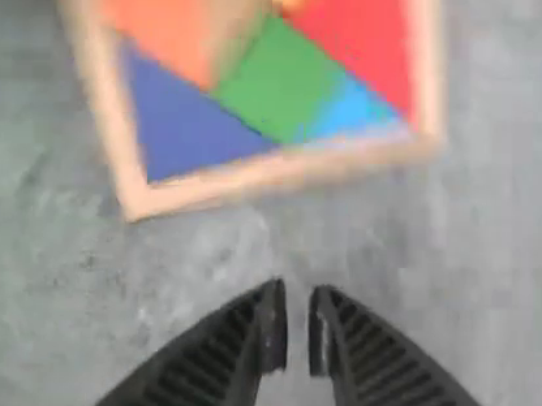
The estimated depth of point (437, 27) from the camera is 9.1 in.
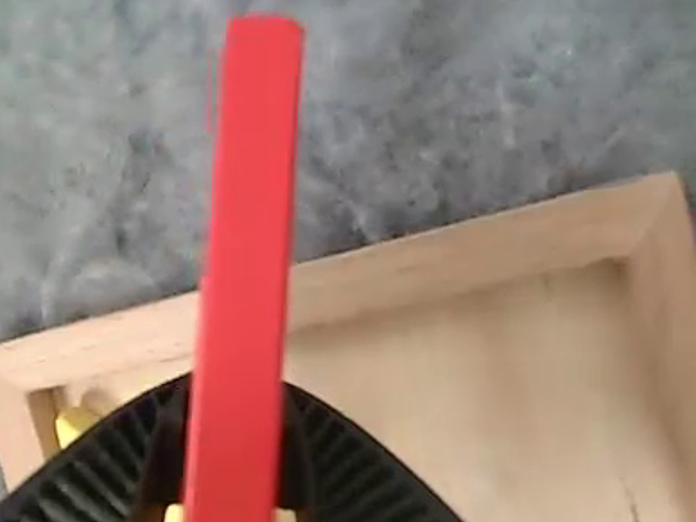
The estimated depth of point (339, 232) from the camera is 5.7 in.
